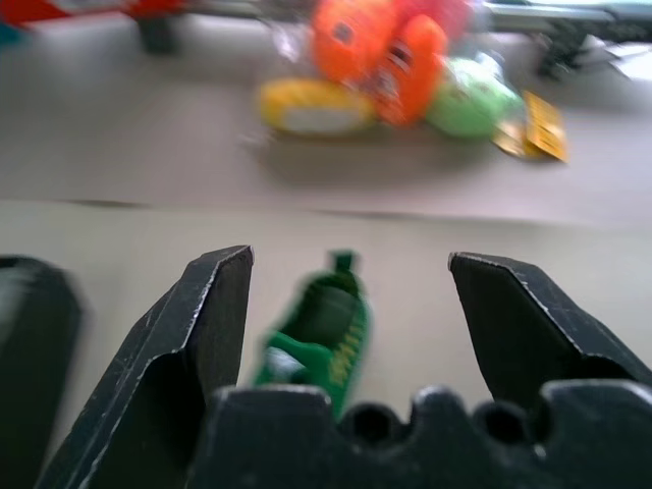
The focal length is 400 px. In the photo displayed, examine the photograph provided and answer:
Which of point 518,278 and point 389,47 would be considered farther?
point 389,47

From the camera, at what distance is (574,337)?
0.203ft

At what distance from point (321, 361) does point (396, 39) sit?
0.826 ft

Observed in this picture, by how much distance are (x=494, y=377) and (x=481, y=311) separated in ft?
0.05

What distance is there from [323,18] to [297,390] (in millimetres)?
290

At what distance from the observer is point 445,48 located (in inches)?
13.75

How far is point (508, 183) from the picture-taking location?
1.056 ft

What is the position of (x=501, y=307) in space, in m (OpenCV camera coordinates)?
(0.036, 0.012, 0.079)

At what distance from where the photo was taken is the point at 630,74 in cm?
42.7

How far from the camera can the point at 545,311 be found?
6.7 centimetres

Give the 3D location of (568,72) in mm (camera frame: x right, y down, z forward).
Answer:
(260, -180, 417)

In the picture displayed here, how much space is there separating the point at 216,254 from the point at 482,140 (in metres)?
0.32

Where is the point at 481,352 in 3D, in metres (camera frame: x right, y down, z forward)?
(0.036, 0.024, 0.090)

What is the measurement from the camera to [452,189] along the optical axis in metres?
0.31

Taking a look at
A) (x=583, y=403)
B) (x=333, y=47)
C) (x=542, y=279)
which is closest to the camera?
(x=583, y=403)

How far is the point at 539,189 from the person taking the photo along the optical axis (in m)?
0.32

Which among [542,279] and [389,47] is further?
[389,47]

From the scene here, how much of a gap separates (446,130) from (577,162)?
0.12 metres

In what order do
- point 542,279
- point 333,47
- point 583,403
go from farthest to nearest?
point 333,47 → point 542,279 → point 583,403

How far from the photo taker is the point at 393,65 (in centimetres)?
30.9

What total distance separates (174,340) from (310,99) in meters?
0.27

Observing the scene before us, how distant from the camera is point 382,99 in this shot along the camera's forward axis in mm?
316

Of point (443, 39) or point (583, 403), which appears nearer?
point (583, 403)
